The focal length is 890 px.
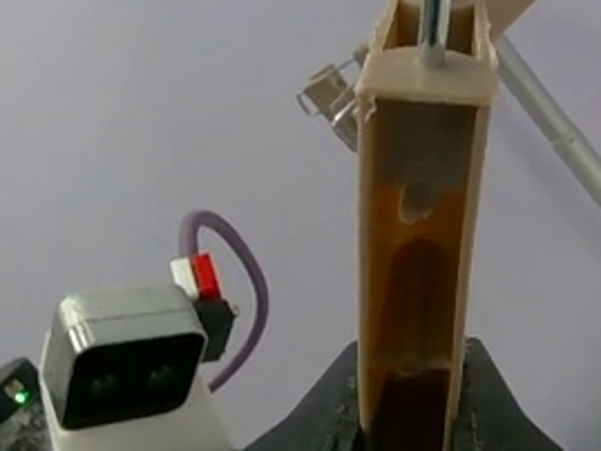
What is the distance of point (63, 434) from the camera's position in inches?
11.44

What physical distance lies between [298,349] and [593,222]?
0.28 m

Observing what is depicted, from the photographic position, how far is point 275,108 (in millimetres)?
739

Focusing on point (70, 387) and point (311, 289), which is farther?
point (311, 289)

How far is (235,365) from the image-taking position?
2.490 ft

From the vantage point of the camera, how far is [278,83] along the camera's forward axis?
0.74 meters

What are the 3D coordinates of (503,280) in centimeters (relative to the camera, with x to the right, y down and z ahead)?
(17.9, 4.8, 76.0)

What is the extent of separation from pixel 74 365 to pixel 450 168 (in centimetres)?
21.7

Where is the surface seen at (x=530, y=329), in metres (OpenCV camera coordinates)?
(0.204, 0.093, 0.765)

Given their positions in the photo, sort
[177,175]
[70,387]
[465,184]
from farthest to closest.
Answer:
1. [177,175]
2. [70,387]
3. [465,184]

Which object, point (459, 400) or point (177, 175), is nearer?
point (459, 400)

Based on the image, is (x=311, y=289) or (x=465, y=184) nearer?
(x=465, y=184)

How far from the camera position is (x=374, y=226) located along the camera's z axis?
0.304ft

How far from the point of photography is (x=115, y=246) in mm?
741

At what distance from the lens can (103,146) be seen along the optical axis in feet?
2.42

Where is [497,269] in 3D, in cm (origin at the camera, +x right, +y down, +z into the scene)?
(17.2, 3.8, 76.0)

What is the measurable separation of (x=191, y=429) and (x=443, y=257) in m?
0.22

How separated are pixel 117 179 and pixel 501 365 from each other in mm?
360

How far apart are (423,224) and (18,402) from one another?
0.934 ft

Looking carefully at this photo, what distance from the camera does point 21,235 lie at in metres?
0.74

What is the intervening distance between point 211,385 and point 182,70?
259 mm

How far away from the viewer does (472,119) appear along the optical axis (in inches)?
3.35

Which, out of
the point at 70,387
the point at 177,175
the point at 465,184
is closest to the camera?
the point at 465,184
